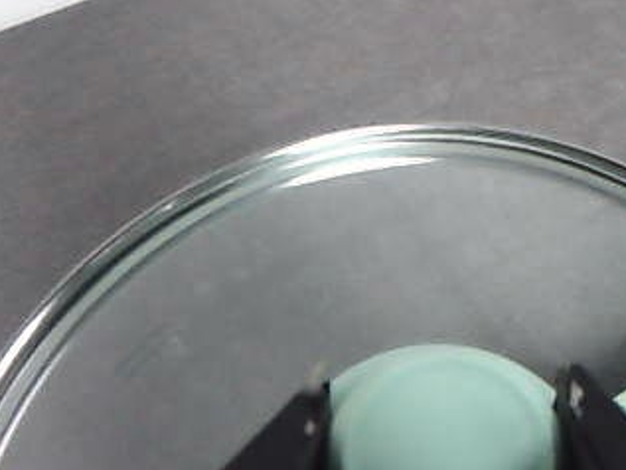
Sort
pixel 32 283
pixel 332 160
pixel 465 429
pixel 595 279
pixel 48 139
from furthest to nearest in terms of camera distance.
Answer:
pixel 48 139
pixel 32 283
pixel 595 279
pixel 332 160
pixel 465 429

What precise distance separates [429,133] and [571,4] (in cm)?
39.8

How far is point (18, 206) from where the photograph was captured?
476 millimetres

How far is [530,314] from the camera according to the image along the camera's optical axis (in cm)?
34.3

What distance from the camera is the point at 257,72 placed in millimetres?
515

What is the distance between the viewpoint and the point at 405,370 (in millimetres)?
109

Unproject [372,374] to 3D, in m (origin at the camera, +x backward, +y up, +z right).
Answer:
(-0.110, -0.017, 0.007)

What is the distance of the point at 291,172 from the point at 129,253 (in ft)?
0.106

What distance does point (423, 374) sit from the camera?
109mm

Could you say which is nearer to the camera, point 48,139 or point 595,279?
point 595,279

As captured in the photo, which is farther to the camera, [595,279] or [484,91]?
[484,91]

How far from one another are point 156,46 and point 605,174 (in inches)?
15.74

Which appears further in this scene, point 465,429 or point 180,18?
point 180,18

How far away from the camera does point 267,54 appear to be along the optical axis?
0.522 m

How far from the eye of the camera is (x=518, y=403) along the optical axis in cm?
10.6

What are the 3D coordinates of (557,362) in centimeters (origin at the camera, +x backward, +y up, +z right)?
(-34.3, -5.0, 9.5)

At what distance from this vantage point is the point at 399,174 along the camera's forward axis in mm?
175

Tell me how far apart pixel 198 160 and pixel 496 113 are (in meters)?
0.164

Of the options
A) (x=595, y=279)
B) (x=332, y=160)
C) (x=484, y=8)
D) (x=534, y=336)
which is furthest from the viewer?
(x=484, y=8)

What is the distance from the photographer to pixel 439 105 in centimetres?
49.5

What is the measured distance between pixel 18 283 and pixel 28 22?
0.173 m

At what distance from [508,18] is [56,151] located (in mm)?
266

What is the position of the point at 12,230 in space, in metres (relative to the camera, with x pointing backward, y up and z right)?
(-0.469, 0.003, -0.145)
